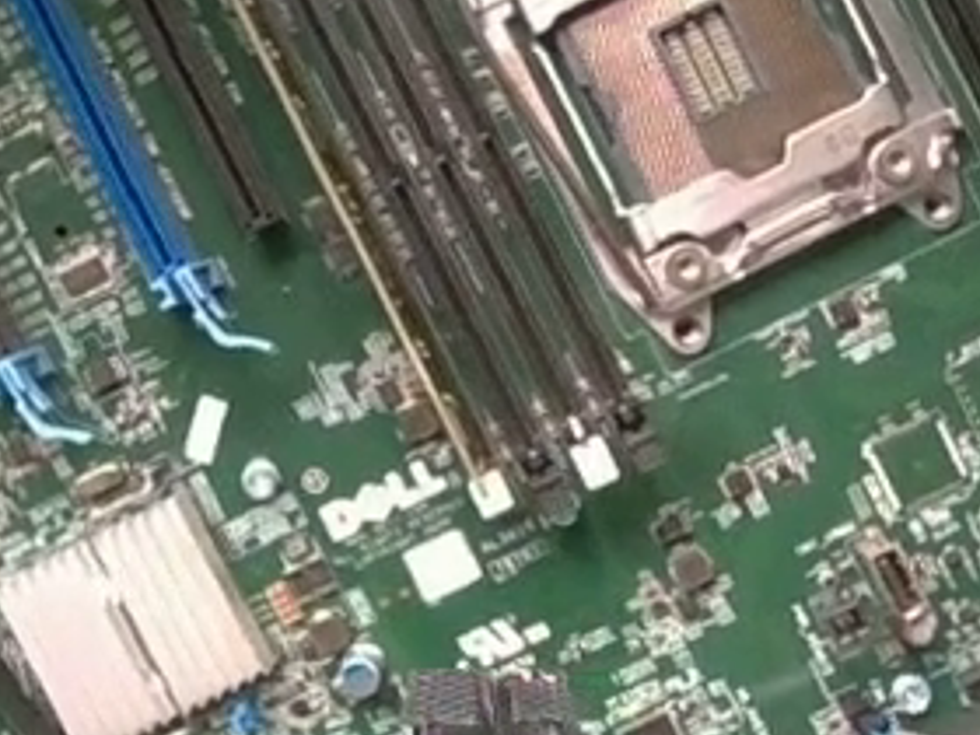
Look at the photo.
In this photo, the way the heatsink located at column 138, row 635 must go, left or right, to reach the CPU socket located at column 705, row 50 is right.
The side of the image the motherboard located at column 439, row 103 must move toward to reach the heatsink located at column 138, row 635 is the left.
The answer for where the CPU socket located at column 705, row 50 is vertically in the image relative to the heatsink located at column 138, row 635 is up.
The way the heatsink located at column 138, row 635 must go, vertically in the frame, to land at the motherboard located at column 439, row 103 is up.
